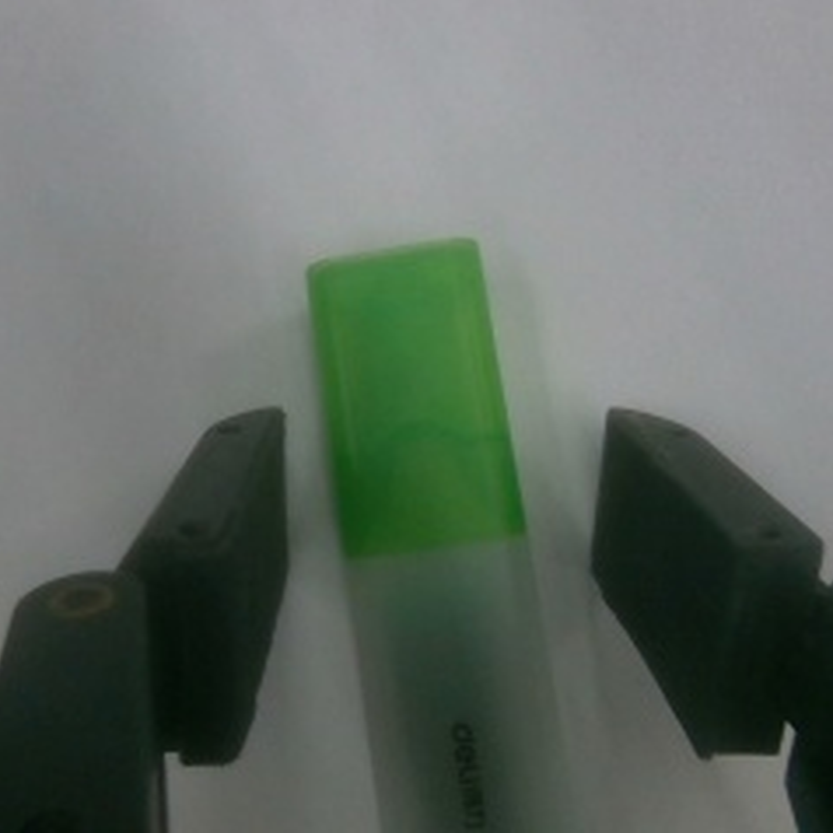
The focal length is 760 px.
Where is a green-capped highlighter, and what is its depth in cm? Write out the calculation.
Pixel: (442, 596)
Edges: (347, 559), (523, 533)
Size in the image = sqrt((523 - 347)^2 + (559 - 533)^2) = 178 px
Actual size ≈ 2.3 cm
Depth = focal length * actual size / size in the image = 760 * 2.3 / 178 = 9.8 cm
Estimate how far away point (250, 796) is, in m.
0.111
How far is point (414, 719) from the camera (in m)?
0.095
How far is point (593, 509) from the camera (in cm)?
11.2
